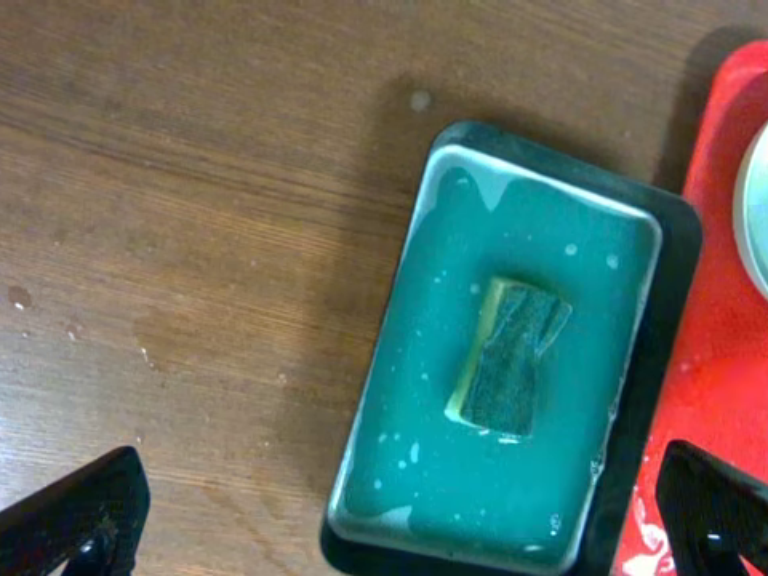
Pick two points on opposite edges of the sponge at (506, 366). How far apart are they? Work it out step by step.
True span ≈ 9.6 cm
Edge pixels: (485, 429), (534, 285)
Apparent span = sqrt((534 - 485)^2 + (429 - 285)^2) = 152 px
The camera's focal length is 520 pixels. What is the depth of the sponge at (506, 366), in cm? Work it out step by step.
Depth = focal length * true span / apparent span = 520 * 9.6 / 152 = 32.8 cm
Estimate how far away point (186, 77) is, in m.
0.31
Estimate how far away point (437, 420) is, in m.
0.33
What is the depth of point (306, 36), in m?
0.32
